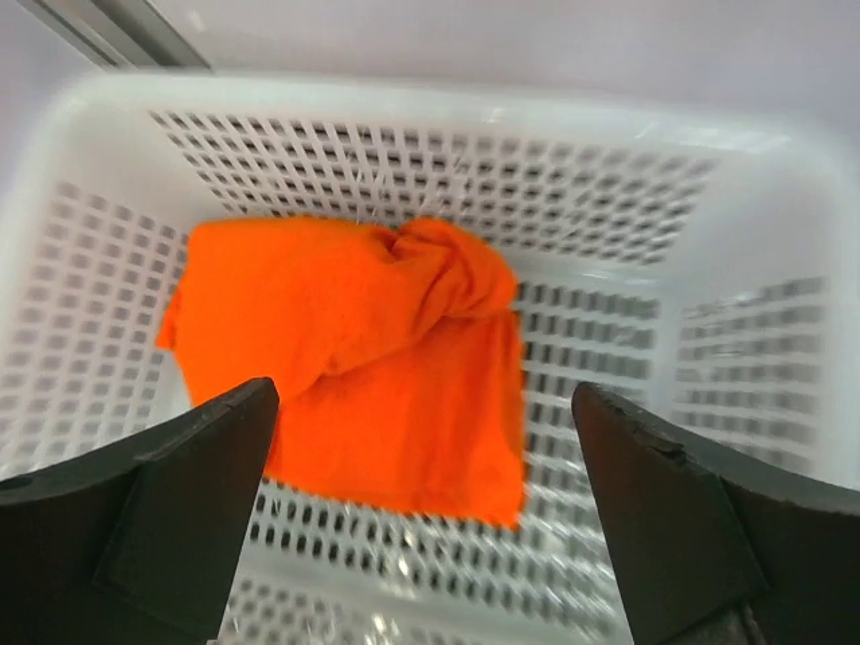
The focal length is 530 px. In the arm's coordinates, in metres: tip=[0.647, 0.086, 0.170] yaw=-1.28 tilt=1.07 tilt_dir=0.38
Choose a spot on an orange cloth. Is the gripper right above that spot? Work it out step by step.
Orange cloth: pixel (383, 332)
Going straight down, the gripper lands at: (464, 411)
Offset right in the image ≈ -0.034 m
Offset up in the image ≈ 0.034 m
Image right, in the arm's axes = (cos(yaw), sin(yaw)) = (cos(-1.28), sin(-1.28)) = (0.287, -0.958)
Image up, in the arm's axes = (-sin(yaw), cos(yaw)) = (0.958, 0.287)
Move = offset right × image right + offset up × image up = -0.034 × (0.287, -0.958) + 0.034 × (0.958, 0.287) = (0.023, 0.042) m
Goal = tip + move = (0.647, 0.086) + (0.023, 0.042) = (0.670, 0.128) m
Distance to move = √(0.023² + 0.042²) = 0.048 m
Lined up (within 0.02 m)? 0.048 ≥ 0.02, so no
